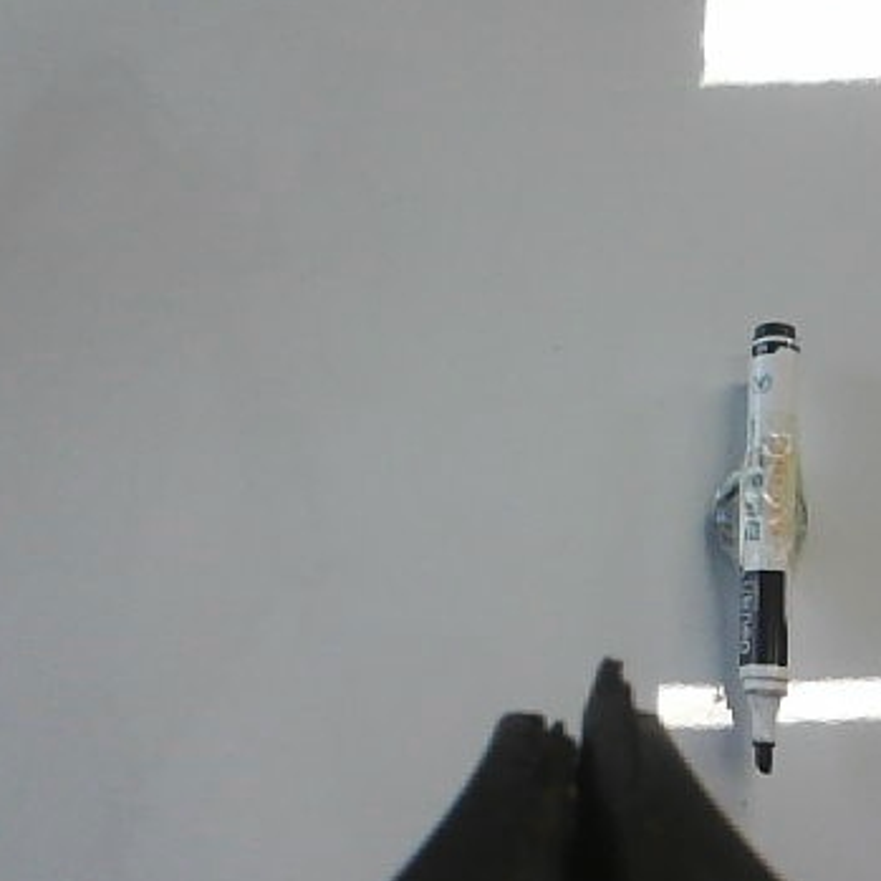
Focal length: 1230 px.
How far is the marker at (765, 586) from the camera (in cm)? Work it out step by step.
Physical span ≈ 13.2 cm
Endpoints: (757, 763), (777, 324)
Apparent span = √((777 - 757)² + (763 - 324)²) = 439 px
Distance from the camera = focal length × physical span / apparent span = 1230 × 13.2 / 439 = 37.0 cm
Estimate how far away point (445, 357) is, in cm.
40.0
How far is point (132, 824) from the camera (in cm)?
36.2
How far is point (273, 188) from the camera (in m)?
0.413
